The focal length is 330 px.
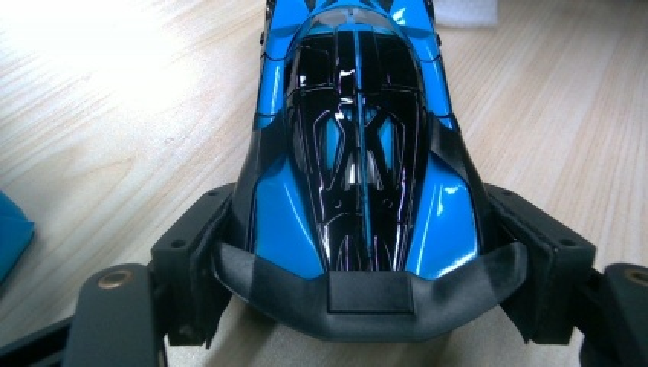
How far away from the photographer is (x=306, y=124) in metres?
0.08

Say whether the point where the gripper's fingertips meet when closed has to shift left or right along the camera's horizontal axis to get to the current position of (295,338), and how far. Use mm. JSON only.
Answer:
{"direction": "left", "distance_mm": 18}

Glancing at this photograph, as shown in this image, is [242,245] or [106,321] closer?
[106,321]

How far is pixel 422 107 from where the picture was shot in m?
0.09

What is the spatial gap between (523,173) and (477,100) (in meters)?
0.04

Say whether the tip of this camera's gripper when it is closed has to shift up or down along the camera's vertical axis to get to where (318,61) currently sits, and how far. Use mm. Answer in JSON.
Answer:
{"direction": "up", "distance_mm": 41}

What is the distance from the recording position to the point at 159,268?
0.202 feet

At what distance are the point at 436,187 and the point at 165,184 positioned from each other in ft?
0.30

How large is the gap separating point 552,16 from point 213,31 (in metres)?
0.17

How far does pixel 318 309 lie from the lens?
6.6 centimetres

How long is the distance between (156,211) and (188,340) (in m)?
0.06

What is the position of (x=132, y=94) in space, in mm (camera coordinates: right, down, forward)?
(-81, -38, 139)

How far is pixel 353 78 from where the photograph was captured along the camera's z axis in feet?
0.28

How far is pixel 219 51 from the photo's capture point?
0.15 m

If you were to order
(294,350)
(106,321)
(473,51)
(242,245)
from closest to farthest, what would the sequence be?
(106,321)
(242,245)
(294,350)
(473,51)

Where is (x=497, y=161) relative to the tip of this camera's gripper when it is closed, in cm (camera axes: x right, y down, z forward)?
(5.5, -1.6, 1.0)

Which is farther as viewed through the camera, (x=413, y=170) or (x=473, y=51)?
(x=473, y=51)

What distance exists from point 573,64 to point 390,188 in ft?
0.44

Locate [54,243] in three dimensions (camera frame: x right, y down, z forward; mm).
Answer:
(-87, 19, 106)

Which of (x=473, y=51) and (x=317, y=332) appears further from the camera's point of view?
(x=473, y=51)

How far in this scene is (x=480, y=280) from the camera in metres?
0.06

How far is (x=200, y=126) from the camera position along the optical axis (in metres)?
0.13

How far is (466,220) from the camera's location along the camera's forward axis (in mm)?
75

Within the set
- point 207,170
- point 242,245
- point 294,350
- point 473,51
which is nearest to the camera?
point 242,245

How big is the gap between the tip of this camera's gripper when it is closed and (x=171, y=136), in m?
0.07

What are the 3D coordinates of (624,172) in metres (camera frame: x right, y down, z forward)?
(0.111, -0.004, 0.122)

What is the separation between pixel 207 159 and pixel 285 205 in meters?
0.06
